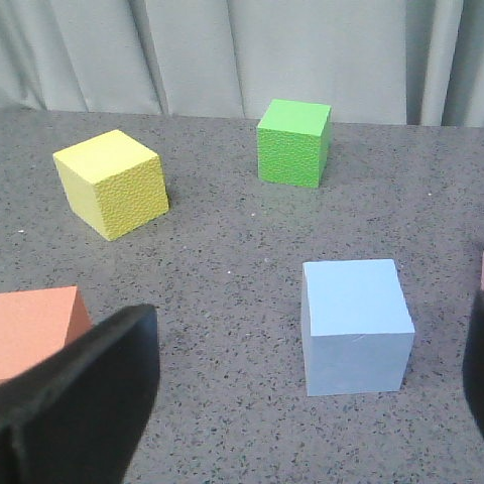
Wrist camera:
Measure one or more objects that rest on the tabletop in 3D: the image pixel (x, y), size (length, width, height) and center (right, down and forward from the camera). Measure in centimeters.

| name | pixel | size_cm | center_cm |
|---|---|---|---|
| light blue cube | [358, 328] | [6.1, 5.7, 6.1] | [6.9, 5.6, 31.4] |

